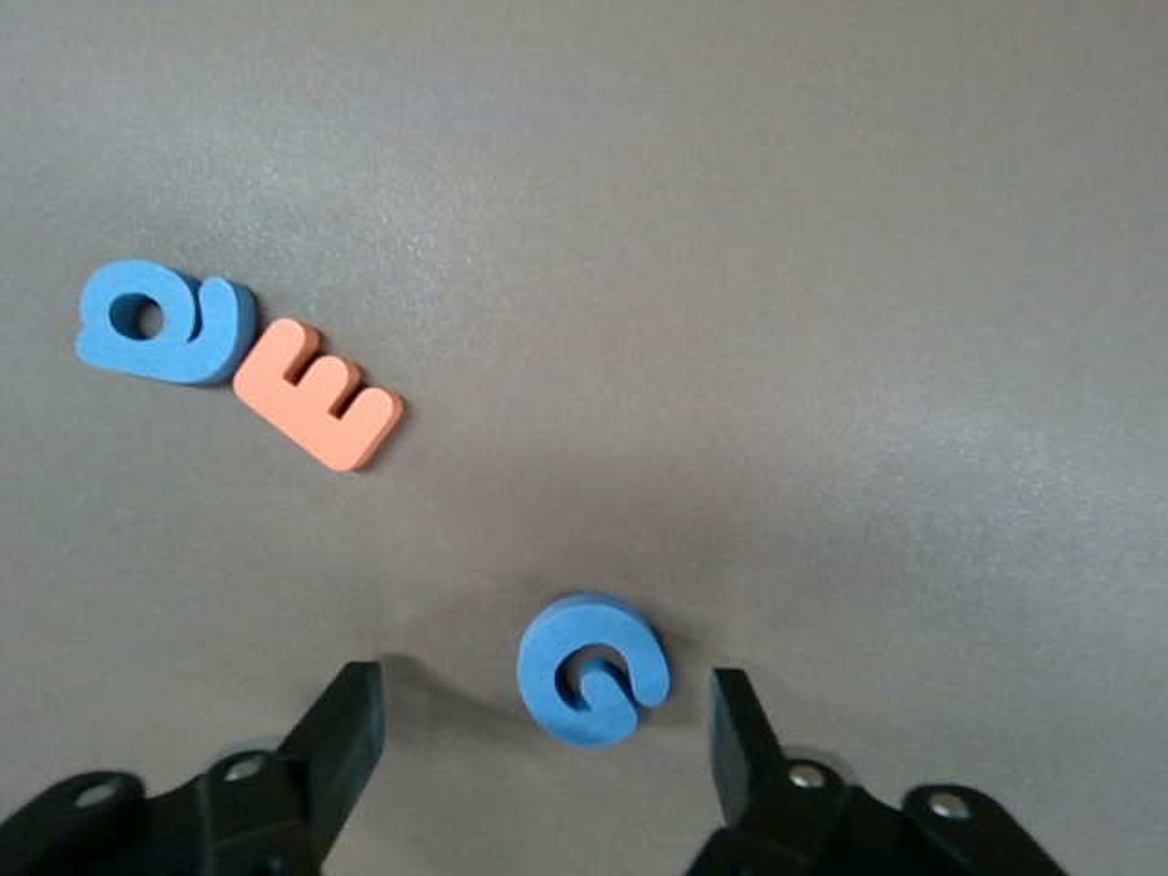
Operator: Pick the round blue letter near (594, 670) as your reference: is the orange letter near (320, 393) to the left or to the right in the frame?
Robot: left
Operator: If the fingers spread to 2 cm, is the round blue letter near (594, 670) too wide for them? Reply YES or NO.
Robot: YES
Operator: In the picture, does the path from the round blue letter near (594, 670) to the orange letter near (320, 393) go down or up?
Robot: up
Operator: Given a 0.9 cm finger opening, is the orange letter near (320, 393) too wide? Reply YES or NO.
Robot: YES
